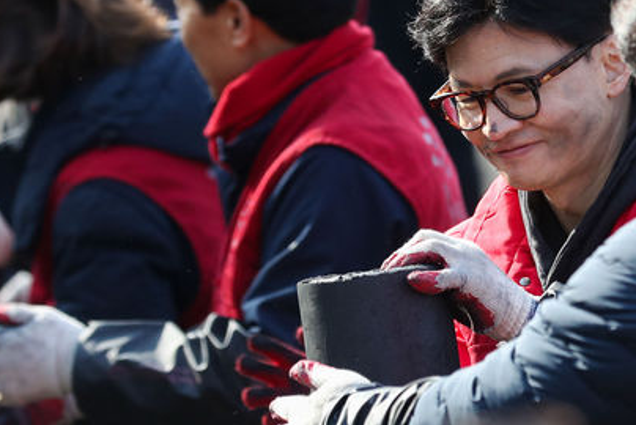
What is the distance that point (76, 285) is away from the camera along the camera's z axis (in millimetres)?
6124

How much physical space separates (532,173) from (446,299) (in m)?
0.29

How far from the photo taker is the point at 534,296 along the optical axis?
15.3 ft

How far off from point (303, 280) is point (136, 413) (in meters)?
1.00

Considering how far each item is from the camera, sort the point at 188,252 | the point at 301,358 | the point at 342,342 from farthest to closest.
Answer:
the point at 188,252 → the point at 301,358 → the point at 342,342

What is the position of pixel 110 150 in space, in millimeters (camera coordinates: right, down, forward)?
(-396, -119, 6210)

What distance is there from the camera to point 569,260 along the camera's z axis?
461 centimetres

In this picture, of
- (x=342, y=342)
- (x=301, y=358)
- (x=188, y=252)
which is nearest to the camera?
(x=342, y=342)

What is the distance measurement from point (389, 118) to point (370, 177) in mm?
205

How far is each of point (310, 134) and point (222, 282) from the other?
1.43 ft

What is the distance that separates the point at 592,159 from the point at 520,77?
184mm

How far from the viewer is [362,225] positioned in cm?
536

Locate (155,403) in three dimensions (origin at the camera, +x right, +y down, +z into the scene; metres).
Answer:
(-0.29, 0.34, 5.74)

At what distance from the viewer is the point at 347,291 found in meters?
4.45

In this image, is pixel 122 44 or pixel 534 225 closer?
pixel 534 225

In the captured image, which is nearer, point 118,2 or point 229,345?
point 229,345

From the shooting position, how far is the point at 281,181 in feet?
18.0

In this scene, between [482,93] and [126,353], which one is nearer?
[482,93]

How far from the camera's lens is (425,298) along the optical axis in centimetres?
450

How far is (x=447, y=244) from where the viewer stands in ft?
15.0

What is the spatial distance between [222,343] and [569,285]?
1758 mm

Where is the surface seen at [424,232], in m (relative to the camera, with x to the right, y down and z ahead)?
(0.15, 0.03, 4.65)

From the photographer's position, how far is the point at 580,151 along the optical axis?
4.79 meters
